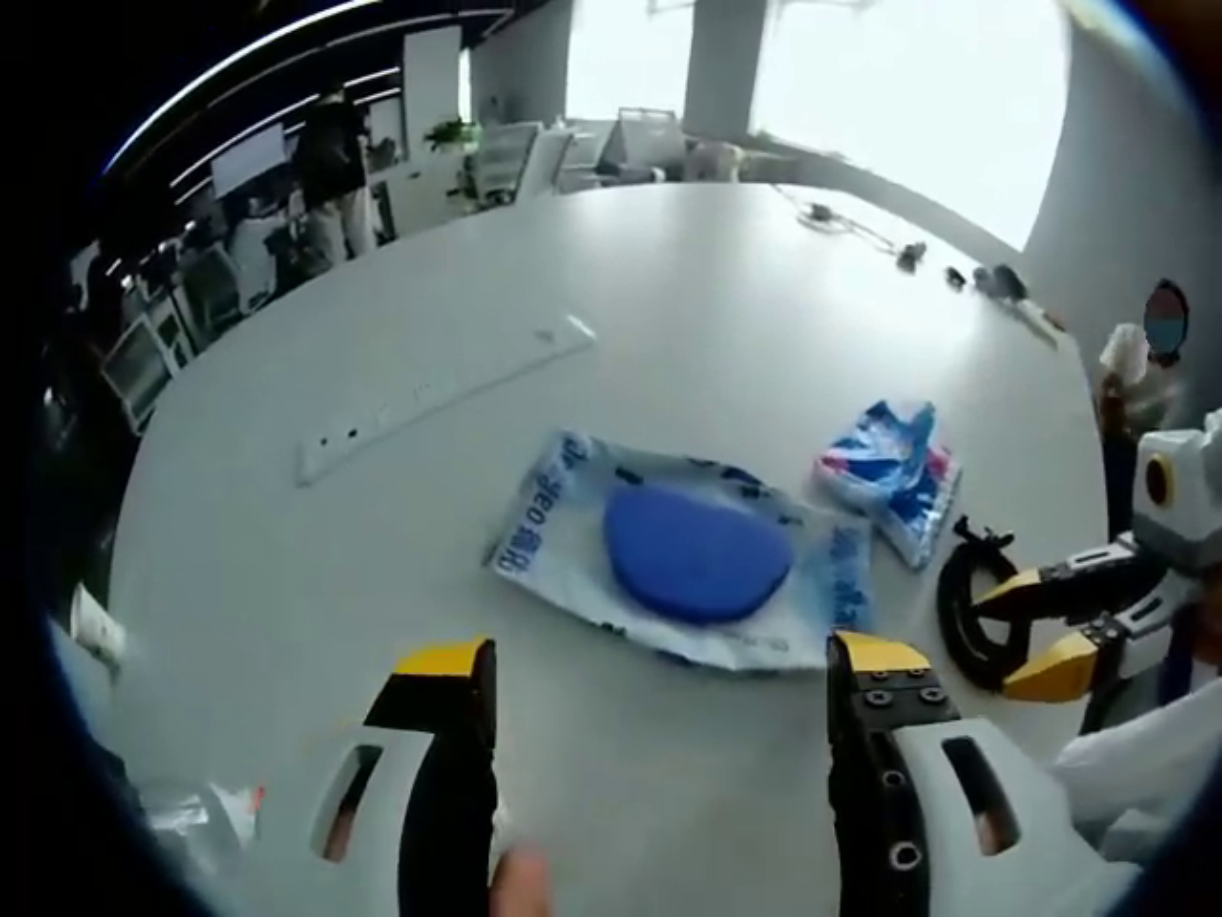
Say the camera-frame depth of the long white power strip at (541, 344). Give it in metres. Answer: 0.35m
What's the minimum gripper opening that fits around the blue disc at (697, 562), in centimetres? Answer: 10cm
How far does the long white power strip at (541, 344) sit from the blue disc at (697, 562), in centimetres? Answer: 25cm
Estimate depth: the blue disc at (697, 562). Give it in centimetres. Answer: 22cm
